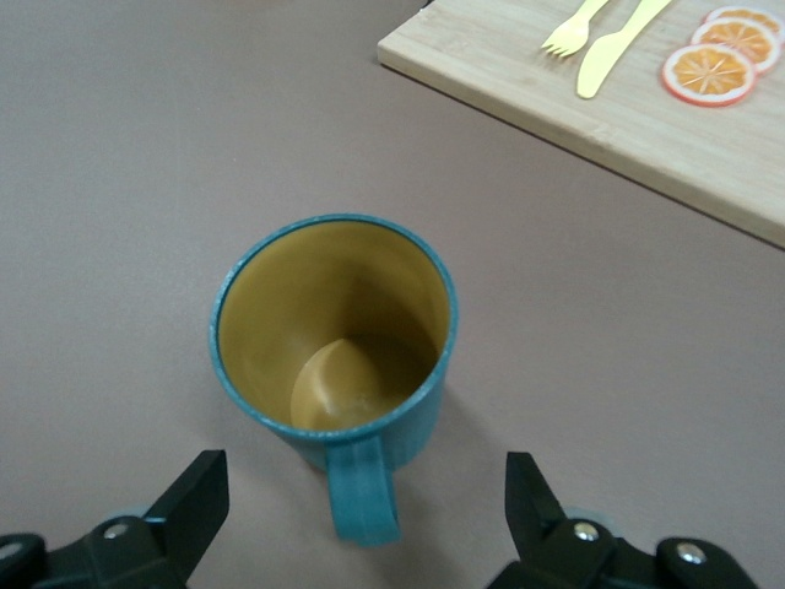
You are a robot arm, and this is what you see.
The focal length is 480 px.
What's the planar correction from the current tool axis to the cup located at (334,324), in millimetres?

Go 21 millimetres left and 43 millimetres up.

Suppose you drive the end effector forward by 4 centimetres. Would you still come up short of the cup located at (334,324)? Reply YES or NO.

YES

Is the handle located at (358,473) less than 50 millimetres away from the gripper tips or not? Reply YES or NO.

YES

